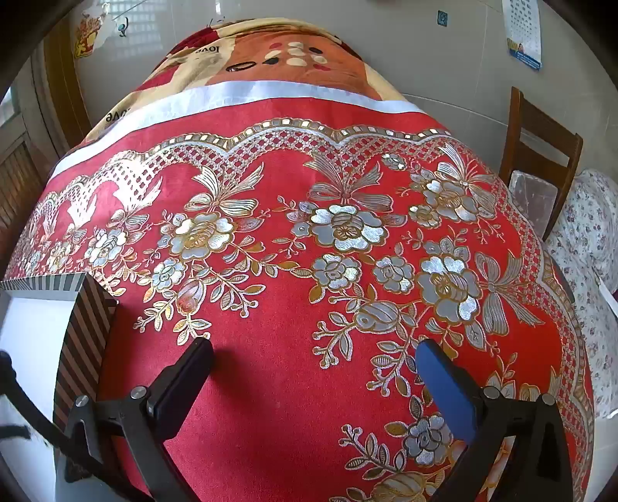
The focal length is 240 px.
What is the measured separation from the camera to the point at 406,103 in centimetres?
23.8

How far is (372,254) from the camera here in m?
0.15

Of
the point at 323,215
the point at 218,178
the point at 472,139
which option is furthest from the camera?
the point at 472,139

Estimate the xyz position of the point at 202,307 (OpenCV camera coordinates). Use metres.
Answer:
(-0.063, 0.020, 0.128)

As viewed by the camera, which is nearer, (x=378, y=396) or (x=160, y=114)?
(x=378, y=396)

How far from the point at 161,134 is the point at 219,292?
222 millimetres

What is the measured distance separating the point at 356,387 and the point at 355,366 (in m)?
0.01

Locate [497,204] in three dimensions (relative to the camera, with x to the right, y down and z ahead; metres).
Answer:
(0.178, -0.067, 0.169)

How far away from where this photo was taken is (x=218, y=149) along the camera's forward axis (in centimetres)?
20.1

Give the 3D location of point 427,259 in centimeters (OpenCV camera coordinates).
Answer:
(7.7, -1.0, 14.5)

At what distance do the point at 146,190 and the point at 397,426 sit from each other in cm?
28.0

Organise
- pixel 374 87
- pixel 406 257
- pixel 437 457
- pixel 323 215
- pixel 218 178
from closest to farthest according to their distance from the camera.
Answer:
1. pixel 437 457
2. pixel 406 257
3. pixel 323 215
4. pixel 218 178
5. pixel 374 87

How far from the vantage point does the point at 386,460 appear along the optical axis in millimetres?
80

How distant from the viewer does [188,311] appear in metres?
0.13

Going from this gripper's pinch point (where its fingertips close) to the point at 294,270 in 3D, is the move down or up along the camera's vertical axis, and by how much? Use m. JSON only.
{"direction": "up", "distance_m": 0.039}

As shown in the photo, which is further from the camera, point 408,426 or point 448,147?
point 448,147

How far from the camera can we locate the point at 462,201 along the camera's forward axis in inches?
6.85

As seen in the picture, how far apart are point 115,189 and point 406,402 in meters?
0.32

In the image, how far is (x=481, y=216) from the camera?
166 millimetres

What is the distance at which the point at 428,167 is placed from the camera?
193 mm

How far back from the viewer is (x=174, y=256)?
5.94 inches

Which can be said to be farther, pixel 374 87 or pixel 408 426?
pixel 374 87

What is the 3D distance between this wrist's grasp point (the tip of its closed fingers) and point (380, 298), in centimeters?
4.4

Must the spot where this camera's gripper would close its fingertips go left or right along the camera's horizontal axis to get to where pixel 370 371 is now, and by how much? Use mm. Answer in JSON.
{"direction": "right", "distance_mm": 28}

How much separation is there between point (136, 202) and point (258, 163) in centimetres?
13.5

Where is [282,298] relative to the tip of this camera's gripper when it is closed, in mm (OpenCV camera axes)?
(-17, -23, 2)

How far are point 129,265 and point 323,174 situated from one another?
17.7cm
